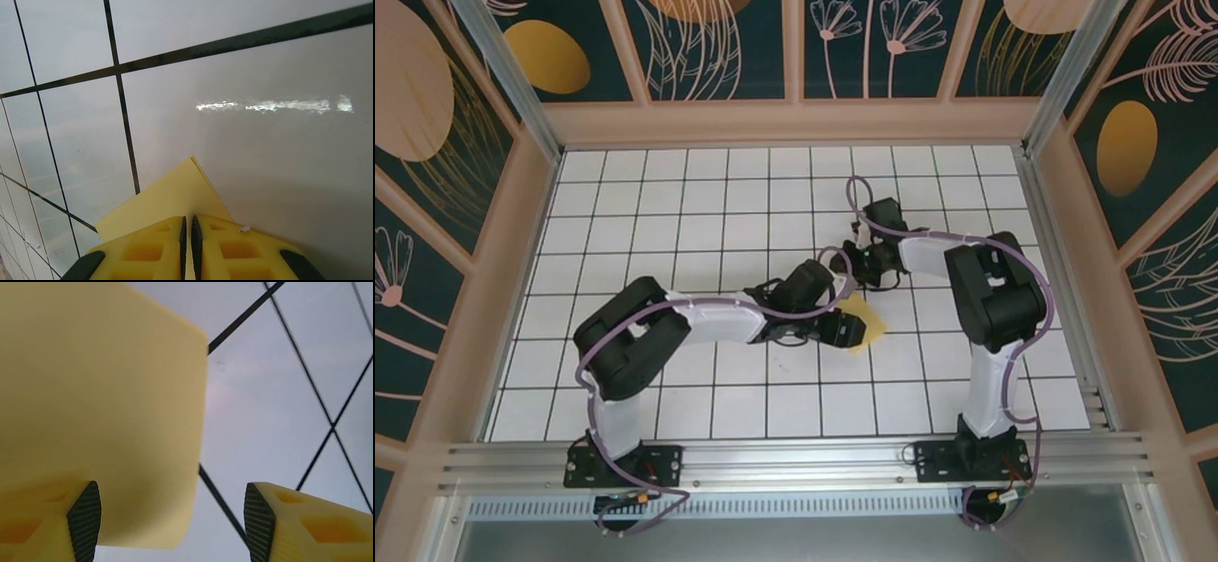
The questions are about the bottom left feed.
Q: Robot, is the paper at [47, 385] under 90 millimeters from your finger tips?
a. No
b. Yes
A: b
